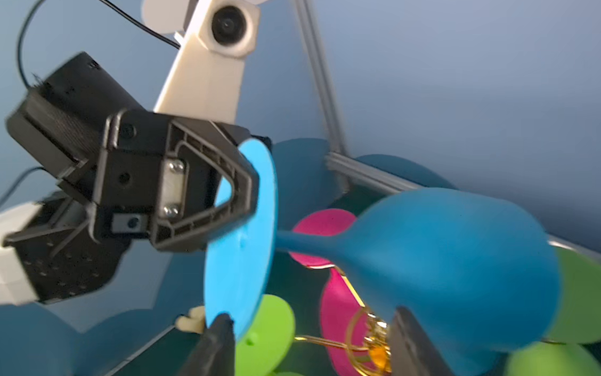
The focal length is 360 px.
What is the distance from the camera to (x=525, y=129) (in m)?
0.550

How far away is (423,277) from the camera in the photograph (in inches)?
6.35

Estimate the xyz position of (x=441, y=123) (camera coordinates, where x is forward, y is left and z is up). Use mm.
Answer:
(674, -272, 120)

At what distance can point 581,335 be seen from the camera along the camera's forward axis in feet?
0.784

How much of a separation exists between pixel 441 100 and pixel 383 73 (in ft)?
0.459

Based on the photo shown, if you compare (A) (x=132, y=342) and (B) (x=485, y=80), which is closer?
(B) (x=485, y=80)

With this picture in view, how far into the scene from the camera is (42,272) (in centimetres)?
28.7

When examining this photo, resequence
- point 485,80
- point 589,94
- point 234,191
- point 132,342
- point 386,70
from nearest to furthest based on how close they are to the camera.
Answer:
point 234,191, point 589,94, point 485,80, point 386,70, point 132,342

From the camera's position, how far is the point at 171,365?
726 mm

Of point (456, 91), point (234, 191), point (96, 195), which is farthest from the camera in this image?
point (456, 91)

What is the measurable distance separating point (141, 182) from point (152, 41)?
57.5 cm

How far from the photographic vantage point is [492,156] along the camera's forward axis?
2.051 feet

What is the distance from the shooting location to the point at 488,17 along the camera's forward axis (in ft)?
1.640

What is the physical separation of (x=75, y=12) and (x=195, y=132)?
0.584m

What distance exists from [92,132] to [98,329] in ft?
2.242

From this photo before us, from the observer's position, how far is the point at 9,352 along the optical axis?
0.717 metres

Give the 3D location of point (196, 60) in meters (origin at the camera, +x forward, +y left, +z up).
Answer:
(0.206, 0.062, 0.072)

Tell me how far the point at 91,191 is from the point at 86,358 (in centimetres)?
69.0

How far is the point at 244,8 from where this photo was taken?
0.652ft

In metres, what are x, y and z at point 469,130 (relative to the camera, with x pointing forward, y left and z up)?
(0.632, -0.304, 0.100)

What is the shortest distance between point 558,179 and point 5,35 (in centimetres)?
89.8

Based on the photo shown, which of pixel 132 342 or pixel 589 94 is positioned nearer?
pixel 589 94

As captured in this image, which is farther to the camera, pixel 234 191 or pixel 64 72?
pixel 64 72
